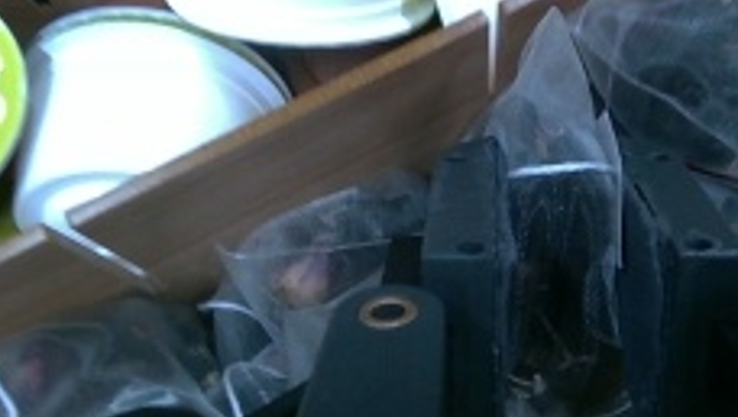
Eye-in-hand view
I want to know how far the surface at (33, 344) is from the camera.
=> Its depth is about 0.120 m.
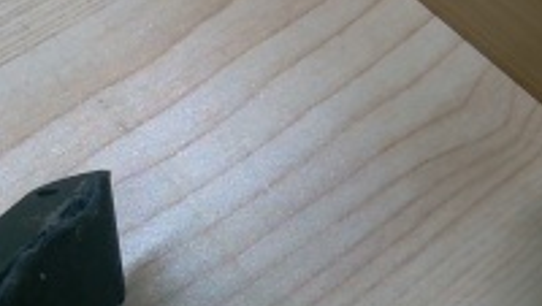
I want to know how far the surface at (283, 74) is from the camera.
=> Its depth is about 0.123 m.
